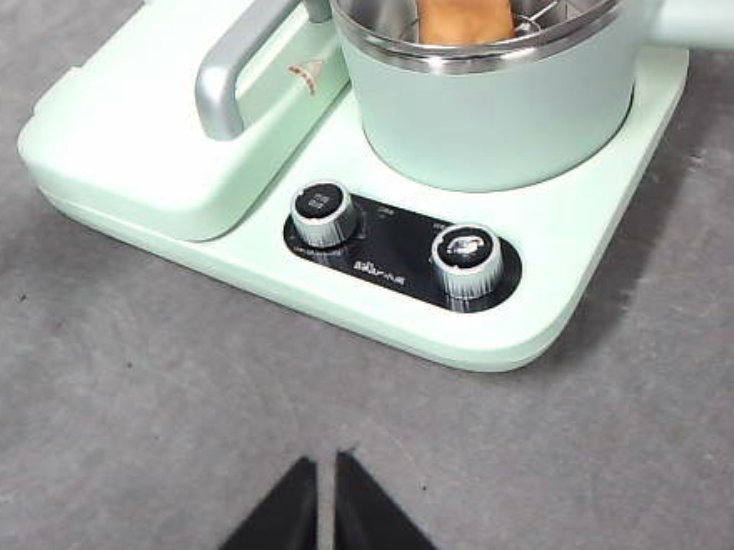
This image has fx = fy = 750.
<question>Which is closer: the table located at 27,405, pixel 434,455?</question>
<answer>It looks like pixel 434,455 is nearer.</answer>
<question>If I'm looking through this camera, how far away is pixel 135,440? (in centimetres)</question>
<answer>That's 41.9 centimetres.</answer>
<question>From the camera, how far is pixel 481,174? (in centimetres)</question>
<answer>Around 39.8 centimetres.</answer>
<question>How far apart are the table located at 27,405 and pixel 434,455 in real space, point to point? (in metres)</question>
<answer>Somewhere around 0.251 metres.</answer>
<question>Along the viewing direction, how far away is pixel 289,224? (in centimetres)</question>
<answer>The camera is 41.7 centimetres from pixel 289,224.</answer>
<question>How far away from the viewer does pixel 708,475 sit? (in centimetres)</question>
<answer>Roughly 35.4 centimetres.</answer>
